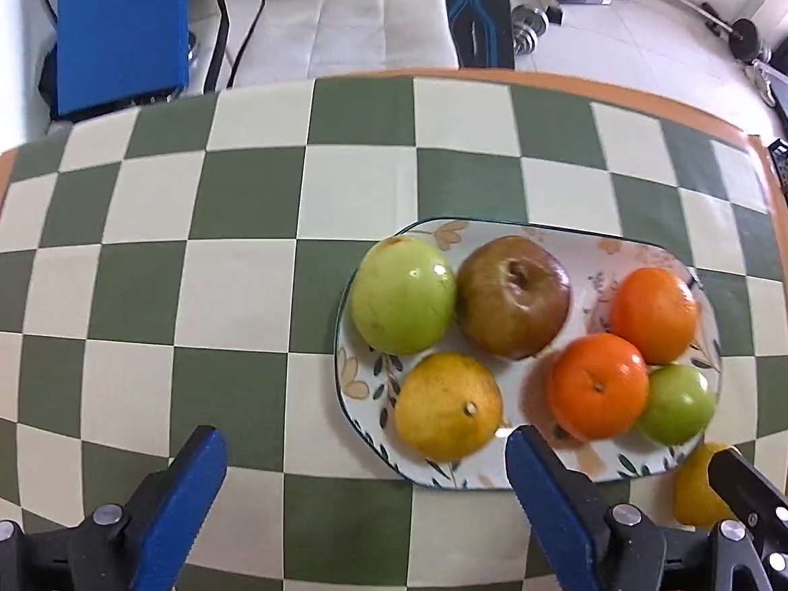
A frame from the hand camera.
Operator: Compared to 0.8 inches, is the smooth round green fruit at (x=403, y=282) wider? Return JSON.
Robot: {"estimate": true}
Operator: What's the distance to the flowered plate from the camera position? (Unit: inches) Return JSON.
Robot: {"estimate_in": 9.2}
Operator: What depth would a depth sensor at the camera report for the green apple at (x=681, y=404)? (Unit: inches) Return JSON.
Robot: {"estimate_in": 7.3}
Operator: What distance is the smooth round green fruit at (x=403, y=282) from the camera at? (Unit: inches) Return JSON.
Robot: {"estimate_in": 7.6}
